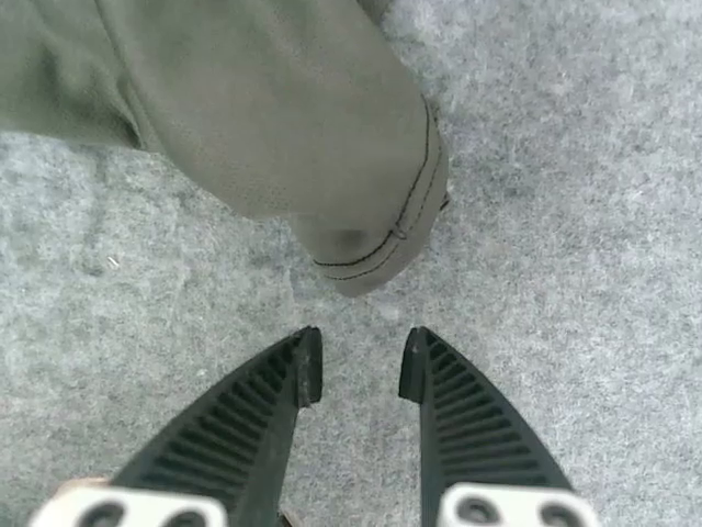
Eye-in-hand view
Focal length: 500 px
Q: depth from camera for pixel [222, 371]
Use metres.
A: 0.195 m
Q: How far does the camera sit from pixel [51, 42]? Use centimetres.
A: 14.9 cm
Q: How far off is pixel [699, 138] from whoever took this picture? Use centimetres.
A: 20.1 cm
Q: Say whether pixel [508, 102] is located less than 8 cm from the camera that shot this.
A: no
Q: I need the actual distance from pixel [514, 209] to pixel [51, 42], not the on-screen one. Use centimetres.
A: 16.8 cm
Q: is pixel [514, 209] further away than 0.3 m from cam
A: no
